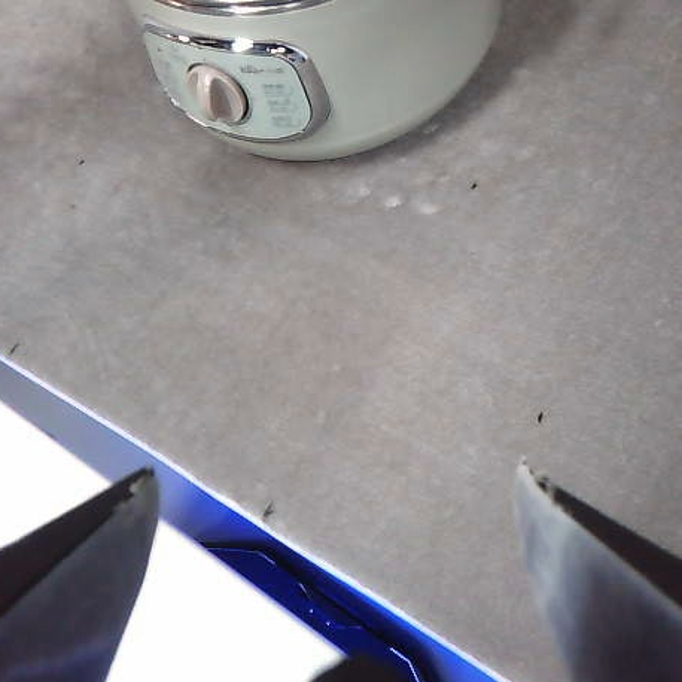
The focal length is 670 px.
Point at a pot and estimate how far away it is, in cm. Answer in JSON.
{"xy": [337, 76], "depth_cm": 38.9}
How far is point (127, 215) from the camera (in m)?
0.483
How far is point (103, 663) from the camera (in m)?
0.103
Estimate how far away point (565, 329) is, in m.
0.390
